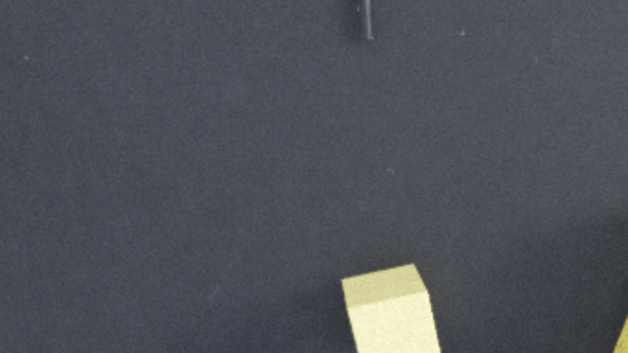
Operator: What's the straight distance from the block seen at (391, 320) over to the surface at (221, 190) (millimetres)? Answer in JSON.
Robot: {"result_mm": 77}
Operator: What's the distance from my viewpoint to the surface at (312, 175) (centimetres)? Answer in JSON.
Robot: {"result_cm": 25}
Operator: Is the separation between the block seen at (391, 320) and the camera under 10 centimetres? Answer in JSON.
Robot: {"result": false}
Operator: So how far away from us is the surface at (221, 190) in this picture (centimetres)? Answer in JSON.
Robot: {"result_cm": 25}
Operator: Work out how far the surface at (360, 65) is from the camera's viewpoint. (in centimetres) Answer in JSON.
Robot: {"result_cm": 24}
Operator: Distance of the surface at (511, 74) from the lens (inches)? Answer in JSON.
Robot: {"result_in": 9}
